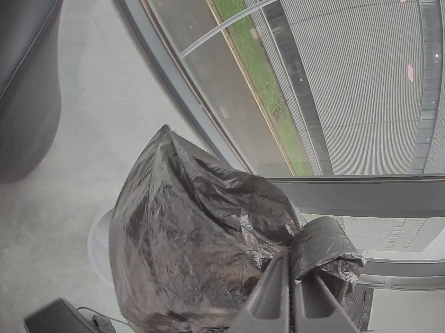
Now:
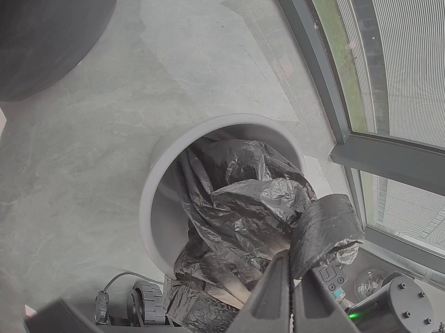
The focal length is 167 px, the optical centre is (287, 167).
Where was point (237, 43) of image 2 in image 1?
[141, 135]
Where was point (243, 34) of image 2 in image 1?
[144, 127]
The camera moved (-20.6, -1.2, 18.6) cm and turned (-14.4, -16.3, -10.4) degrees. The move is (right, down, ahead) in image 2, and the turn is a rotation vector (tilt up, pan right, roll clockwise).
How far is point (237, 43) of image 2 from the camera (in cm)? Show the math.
Same point in image 1: (141, 135)
Lens distortion: too large to triangulate
Depth by eye ≈ 33.9 cm
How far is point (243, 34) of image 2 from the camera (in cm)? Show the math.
Same point in image 1: (144, 127)
Lens distortion: too large to triangulate
Depth by eye ≈ 33.8 cm
